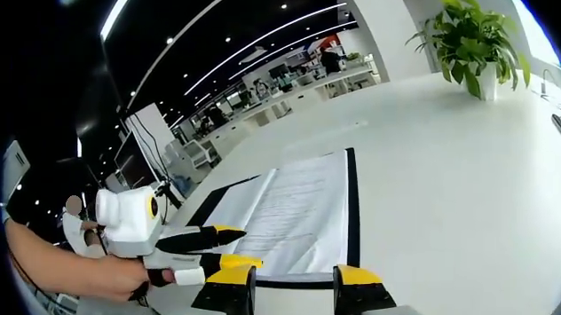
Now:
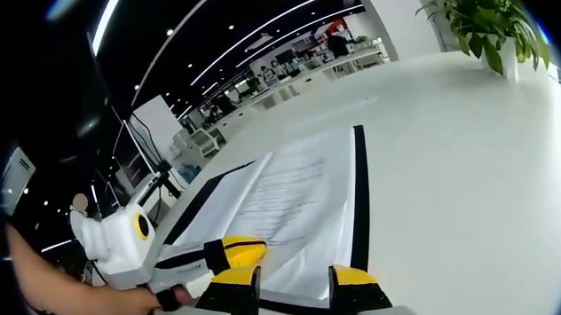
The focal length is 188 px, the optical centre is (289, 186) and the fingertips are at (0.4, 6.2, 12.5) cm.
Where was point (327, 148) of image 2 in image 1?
[324, 167]
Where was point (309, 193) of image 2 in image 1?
[313, 203]
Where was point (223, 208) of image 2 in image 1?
[236, 214]
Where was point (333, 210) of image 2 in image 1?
[334, 217]
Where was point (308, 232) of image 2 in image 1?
[316, 231]
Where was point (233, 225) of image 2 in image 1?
[248, 227]
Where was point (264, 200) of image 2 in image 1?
[275, 208]
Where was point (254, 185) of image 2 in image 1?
[263, 196]
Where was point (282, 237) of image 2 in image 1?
[294, 234]
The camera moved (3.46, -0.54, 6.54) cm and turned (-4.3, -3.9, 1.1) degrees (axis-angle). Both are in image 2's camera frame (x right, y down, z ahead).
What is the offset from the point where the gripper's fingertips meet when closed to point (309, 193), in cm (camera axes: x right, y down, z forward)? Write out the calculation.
Match in image 1: (313, 203)
Lens distortion: small
Corrected for the turn = (313, 203) rotated by (4.3, 3.9, -1.1) degrees = (326, 188)
Parallax in x = 326 - 309 = 17 px
Pixels from centre = 326 - 289 = 37 px
Depth = (focal length * move right - pixels from centre * move ahead) / parallax = (188 * 3.46 - 37 * 6.54) / 17 = (650.48 - 241.98) / 17 = 408.5 / 17 = 24.0 cm
Right of the camera = (x - centre x) * depth / focal length = (309 - 289) * 24.0 / 188 = 2.6 cm
Down from the camera = (y - centre y) * depth / focal length = (193 - 186) * 24.0 / 188 = 0.9 cm
Offset = (right, down, depth) - fingertips = (2.6, 0.9, 24.0) - (0.4, 6.2, 12.5) = (2.2, -5.3, 11.5) cm
Is that point where the fingertips would close? no
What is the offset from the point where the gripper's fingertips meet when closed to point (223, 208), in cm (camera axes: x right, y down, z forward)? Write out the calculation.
Match in image 1: (236, 214)
Lens distortion: small
Corrected for the turn = (236, 214) rotated by (4.3, 3.9, -1.1) degrees = (250, 200)
Parallax in x = 250 - 223 = 27 px
Pixels from centre = 250 - 289 = -39 px
Depth = (focal length * move right - pixels from centre * move ahead) / parallax = (188 * 3.46 - (-39) * 6.54) / 27 = (650.48 - (-255.06)) / 27 = 905.54 / 27 = 33.5 cm
Right of the camera: about -12.5 cm
Down from the camera: about 4.1 cm
Offset = (right, down, depth) - fingertips = (-12.5, 4.1, 33.5) - (0.4, 6.2, 12.5) = (-12.9, -2.1, 21.0) cm
Is that point where the fingertips would close? no
